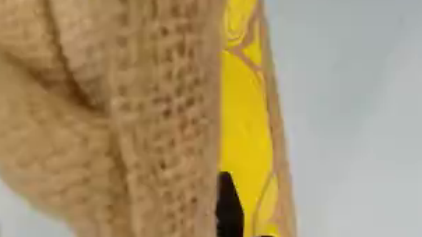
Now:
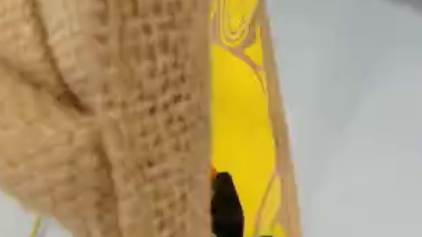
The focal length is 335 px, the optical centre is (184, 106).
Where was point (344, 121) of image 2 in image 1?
[356, 115]
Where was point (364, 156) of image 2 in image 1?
[377, 157]
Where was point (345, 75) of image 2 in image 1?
[360, 59]
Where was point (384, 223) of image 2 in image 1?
[398, 233]
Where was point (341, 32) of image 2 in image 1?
[357, 5]
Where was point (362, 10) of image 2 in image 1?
out of view
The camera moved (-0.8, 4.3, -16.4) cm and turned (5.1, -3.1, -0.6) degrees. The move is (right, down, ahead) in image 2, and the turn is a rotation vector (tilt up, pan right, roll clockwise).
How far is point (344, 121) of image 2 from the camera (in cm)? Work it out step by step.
Match in image 1: (356, 115)
Lens distortion: small
Without the rotation = (356, 115) rotated by (-5.1, 3.1, 0.6) degrees = (381, 148)
Shift in x = 381 - 344 = 37 px
Pixels from centre = 381 - 184 = 197 px
Depth = (focal length × move right - pixels from centre × move ahead) / shift = (335 × (-0.8) - 197 × (-16.4)) / 37 = (-268 - (-3230.8)) / 37 = 2962.8 / 37 = 80.1 cm
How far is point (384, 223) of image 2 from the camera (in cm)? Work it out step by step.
Match in image 1: (398, 233)
Lens distortion: small
Without the rotation = (398, 233) rotated by (-5.1, 3.1, 0.6) degrees = (432, 277)
Shift in y = 277 - 223 = 54 px
Pixels from centre = 277 - 106 = 171 px
Depth = (focal length × move down - pixels from centre × move ahead) / shift = (335 × 4.3 - 171 × (-16.4)) / 54 = (1440.5 - (-2804.4)) / 54 = 4244.9 / 54 = 78.6 cm
